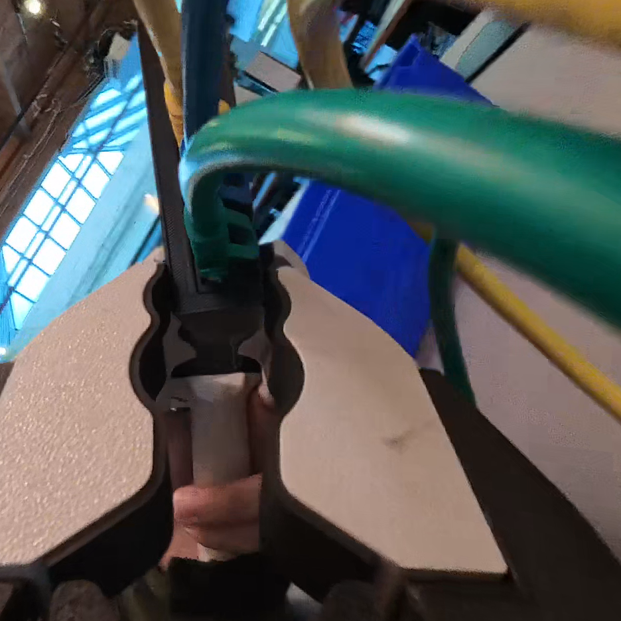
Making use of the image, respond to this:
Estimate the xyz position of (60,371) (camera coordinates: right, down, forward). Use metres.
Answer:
(-0.044, 0.011, 0.086)

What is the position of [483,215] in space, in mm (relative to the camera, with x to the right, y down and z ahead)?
(11, -6, 37)

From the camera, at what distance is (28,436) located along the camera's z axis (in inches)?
2.89

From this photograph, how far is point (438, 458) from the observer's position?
3.21 inches

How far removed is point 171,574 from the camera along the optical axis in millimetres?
234

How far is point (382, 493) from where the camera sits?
0.07 m

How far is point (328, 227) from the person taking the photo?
373 millimetres

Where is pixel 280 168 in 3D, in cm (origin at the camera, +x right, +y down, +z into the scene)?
(-0.4, -1.6, 6.0)

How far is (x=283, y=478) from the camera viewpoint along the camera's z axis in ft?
0.24

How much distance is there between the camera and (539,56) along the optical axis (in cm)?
47.7

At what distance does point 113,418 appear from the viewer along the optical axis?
7.9 centimetres

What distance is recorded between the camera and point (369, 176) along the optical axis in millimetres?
46
